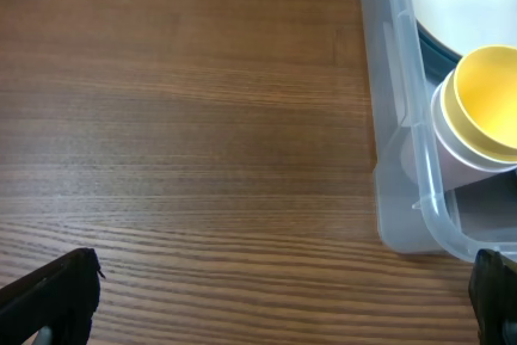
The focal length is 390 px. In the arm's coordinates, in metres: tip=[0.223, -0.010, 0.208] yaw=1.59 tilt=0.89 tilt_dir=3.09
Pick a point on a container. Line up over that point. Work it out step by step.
Container: pixel (484, 215)
Going straight down, the gripper lands at: (261, 297)
Error right in the image ≈ 0.193 m
Error up in the image ≈ 0.067 m
Image right, in the arm's axes = (cos(yaw), sin(yaw)) = (cos(1.59), sin(1.59)) = (-0.019, 1.000)
Image up, in the arm's axes = (-sin(yaw), cos(yaw)) = (-1.000, -0.019)
Move = error right × image right + error up × image up = 0.193 × (-0.019, 1.000) + 0.067 × (-1.000, -0.019) = (-0.071, 0.192) m
Target = tip + move = (0.223, -0.010) + (-0.071, 0.192) = (0.152, 0.182) m
Distance to move = √((-0.071)² + 0.192²) = 0.205 m
Lined up to begin with (within 0.02 m)? 0.205 ≥ 0.02, so no
